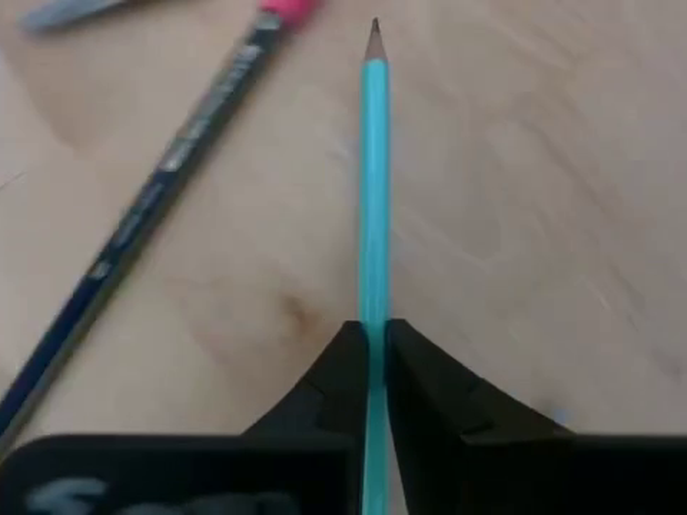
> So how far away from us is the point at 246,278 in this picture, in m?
0.123 metres
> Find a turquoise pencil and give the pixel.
371,188
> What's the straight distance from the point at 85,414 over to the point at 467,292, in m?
0.105 metres
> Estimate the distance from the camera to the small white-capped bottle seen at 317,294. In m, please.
No small white-capped bottle in view
